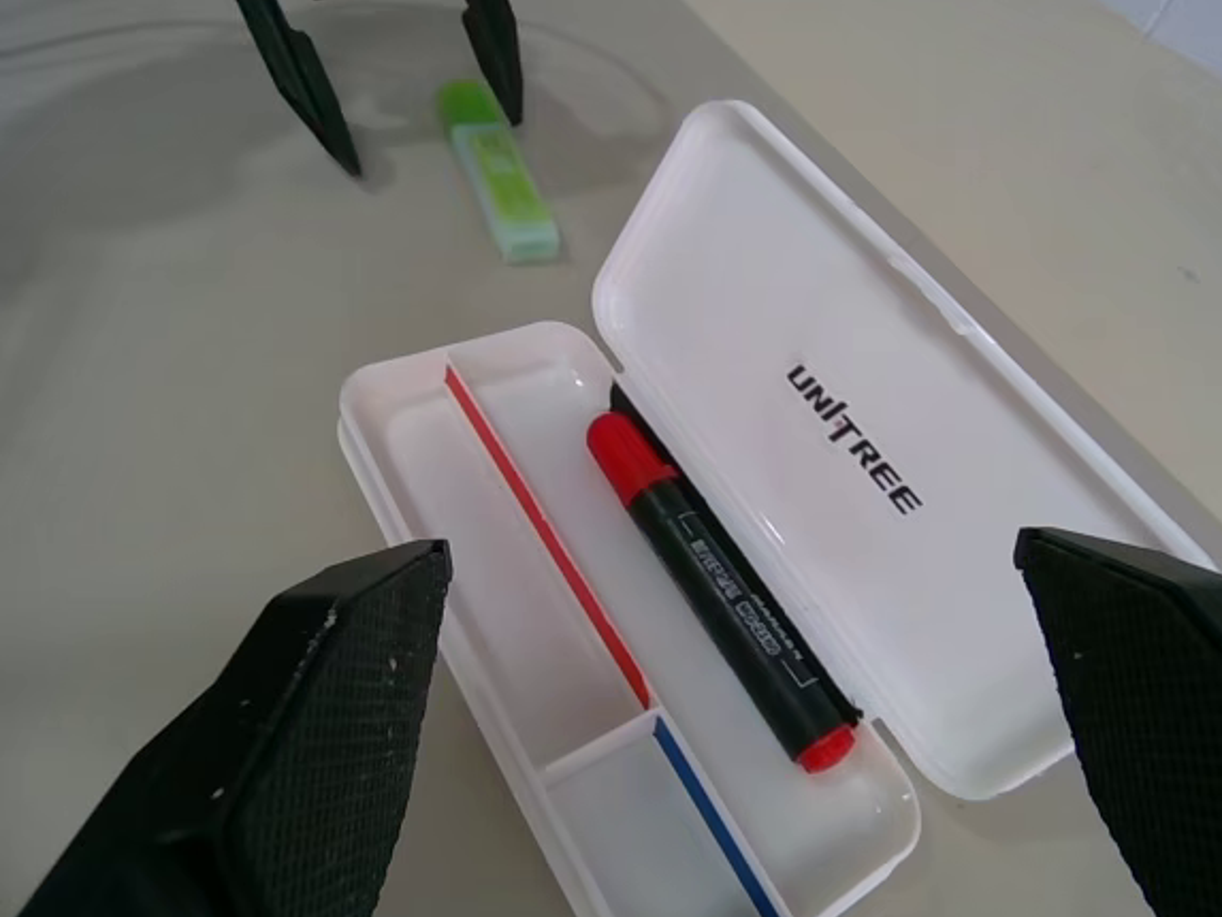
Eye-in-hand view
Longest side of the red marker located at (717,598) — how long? 12.9cm
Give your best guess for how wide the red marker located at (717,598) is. 2.2cm
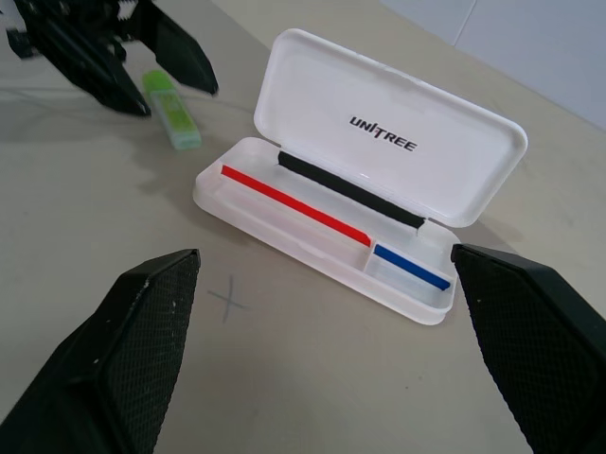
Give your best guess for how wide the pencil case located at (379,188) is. 20.8cm
